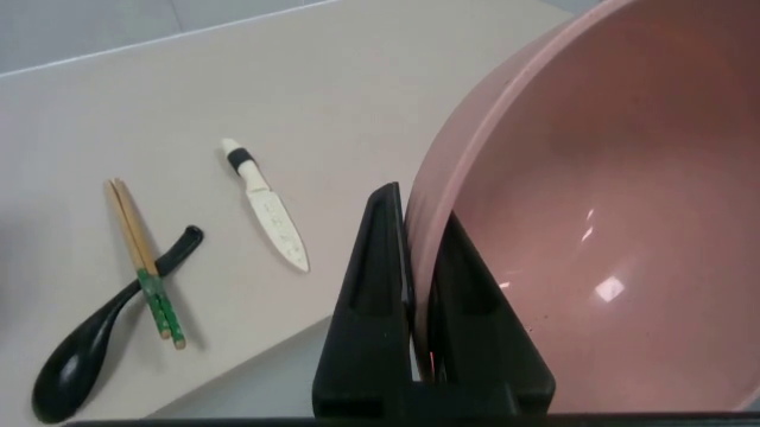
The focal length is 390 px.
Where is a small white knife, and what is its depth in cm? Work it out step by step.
Pixel: (265, 201)
Endpoints: (254, 211), (279, 198)
Span in the image = sqrt((279 - 254)^2 + (211 - 198)^2) = 28 px
Actual span: about 2.9 cm
Depth = focal length * actual span / span in the image = 390 * 2.9 / 28 = 40.4 cm
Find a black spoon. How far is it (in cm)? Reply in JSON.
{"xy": [67, 377], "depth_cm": 27.0}
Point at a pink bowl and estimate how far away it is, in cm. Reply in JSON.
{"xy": [589, 167], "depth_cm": 14.7}
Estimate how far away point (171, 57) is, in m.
0.61
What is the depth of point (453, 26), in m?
0.79
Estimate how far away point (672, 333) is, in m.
0.15
